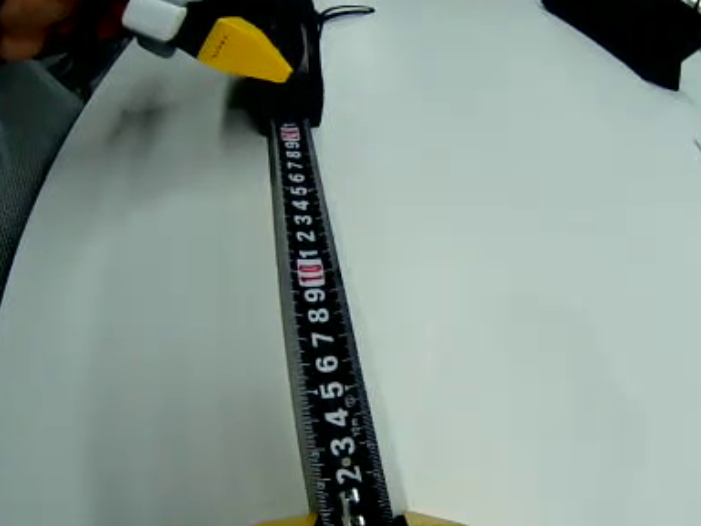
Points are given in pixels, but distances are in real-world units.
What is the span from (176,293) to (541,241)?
17.8cm

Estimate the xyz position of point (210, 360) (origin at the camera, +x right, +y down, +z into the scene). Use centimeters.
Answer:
(-5.8, 3.9, 14.9)

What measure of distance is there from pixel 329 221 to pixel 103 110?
27.6 centimetres

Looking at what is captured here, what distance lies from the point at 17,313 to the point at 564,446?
11.60 inches

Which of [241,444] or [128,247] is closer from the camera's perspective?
[241,444]

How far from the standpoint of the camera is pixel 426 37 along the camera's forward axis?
0.32 metres

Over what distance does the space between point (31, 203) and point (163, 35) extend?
18.7cm

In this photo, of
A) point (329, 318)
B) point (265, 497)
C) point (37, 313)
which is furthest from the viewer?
point (37, 313)

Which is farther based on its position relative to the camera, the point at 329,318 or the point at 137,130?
the point at 137,130

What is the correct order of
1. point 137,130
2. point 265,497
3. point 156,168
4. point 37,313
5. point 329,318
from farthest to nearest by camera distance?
point 137,130 → point 156,168 → point 37,313 → point 329,318 → point 265,497

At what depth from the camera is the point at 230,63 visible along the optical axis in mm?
180

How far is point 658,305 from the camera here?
6.18 inches

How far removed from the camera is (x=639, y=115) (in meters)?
0.27

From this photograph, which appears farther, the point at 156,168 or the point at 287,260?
the point at 156,168

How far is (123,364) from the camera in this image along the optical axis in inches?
5.86

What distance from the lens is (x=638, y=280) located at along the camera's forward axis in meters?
0.17

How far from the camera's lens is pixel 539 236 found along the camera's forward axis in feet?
0.59

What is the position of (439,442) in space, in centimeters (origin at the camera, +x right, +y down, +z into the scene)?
(3.3, 6.4, 12.7)

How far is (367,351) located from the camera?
0.15 meters

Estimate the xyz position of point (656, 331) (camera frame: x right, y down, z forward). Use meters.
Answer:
(0.154, 0.026, 0.149)

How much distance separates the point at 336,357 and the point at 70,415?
0.13 m

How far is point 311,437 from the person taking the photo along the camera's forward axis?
0.391 ft

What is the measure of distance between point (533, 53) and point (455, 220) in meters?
0.26
